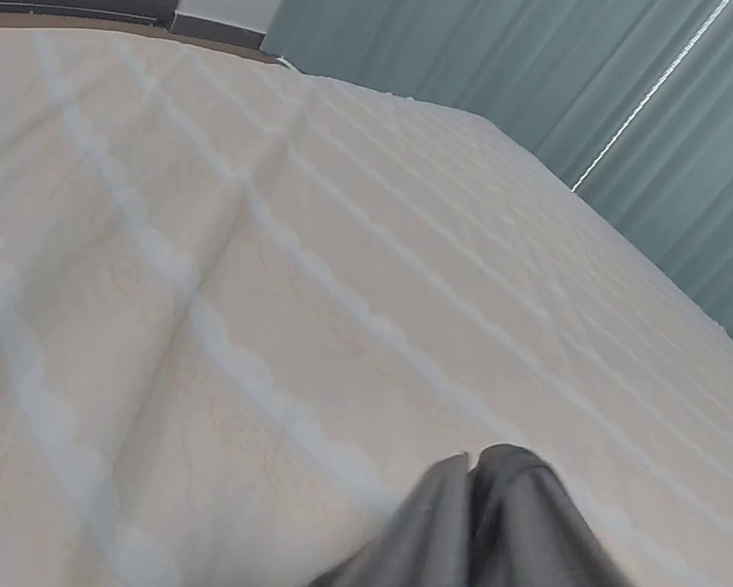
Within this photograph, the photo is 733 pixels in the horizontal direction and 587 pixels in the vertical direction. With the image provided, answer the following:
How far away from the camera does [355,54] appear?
1588 millimetres

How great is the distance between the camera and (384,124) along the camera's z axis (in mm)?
493

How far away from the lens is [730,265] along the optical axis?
945mm

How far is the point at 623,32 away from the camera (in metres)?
0.930

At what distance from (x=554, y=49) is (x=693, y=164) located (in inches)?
24.58

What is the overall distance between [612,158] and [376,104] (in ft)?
3.173

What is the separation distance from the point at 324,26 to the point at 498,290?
1845mm

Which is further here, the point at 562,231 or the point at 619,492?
the point at 562,231

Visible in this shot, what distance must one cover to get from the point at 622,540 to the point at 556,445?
2.66 inches

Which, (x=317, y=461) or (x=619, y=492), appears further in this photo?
(x=619, y=492)

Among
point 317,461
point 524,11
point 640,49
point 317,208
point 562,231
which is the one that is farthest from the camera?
point 524,11

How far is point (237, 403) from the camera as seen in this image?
15.2 cm

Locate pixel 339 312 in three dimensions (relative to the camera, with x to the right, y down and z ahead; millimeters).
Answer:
(-15, 10, 212)

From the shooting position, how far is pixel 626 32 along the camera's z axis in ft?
3.036

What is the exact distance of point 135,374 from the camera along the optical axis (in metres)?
0.140

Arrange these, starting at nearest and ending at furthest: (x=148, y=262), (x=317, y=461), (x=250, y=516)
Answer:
1. (x=250, y=516)
2. (x=317, y=461)
3. (x=148, y=262)

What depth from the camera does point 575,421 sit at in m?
0.229

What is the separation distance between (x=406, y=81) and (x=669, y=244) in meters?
1.196

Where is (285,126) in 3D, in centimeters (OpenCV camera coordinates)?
(-7.8, -14.6, 34.2)

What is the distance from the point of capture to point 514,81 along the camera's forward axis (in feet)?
3.984

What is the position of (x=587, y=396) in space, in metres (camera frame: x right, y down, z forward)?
(0.159, 0.080, 0.256)

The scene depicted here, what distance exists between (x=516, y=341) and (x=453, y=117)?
0.651 meters

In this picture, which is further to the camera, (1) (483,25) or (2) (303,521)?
(1) (483,25)
